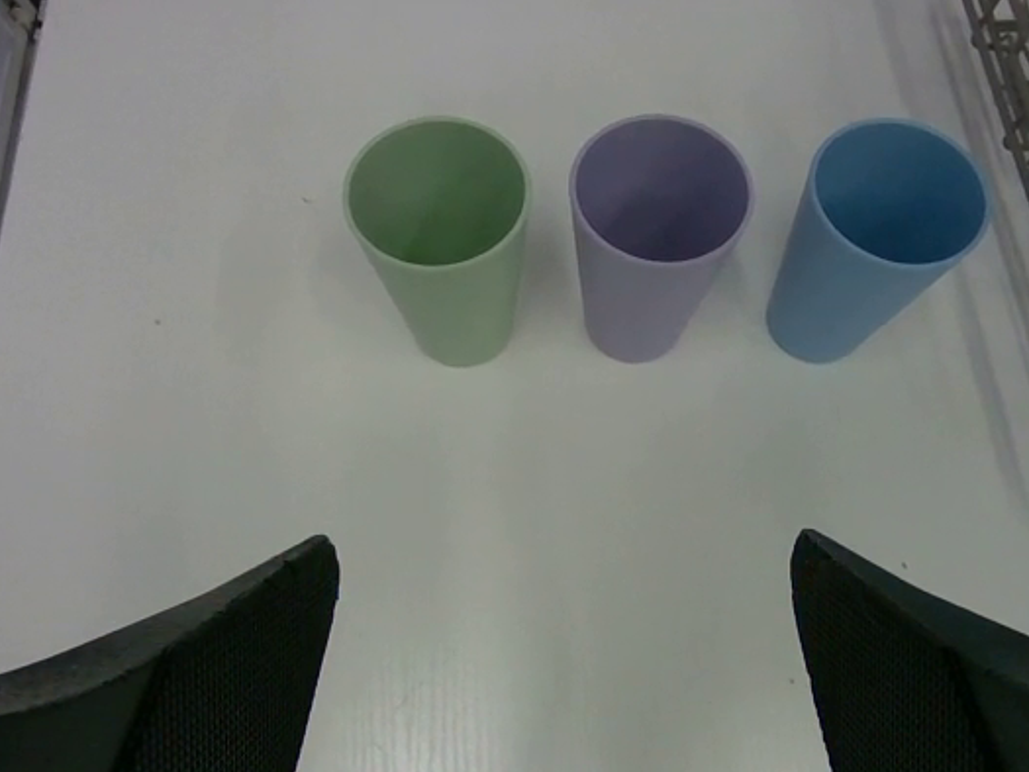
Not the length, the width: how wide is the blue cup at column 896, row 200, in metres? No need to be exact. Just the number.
0.08
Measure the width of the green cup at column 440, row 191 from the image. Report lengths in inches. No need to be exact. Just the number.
3
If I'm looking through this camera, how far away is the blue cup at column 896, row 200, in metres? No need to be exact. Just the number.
0.41
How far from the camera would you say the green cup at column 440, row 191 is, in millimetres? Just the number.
406
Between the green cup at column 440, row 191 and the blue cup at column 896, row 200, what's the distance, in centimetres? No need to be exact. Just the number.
25
